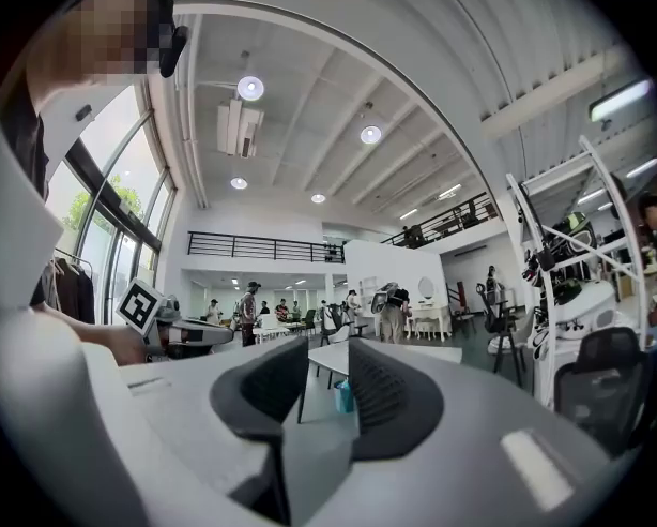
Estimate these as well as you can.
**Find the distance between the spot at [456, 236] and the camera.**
14.5 ft

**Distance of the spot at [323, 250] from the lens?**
23.8 ft

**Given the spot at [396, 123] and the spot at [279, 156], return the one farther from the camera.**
the spot at [279, 156]

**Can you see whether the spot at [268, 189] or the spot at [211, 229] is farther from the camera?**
the spot at [268, 189]

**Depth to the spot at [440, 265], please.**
12.3 ft

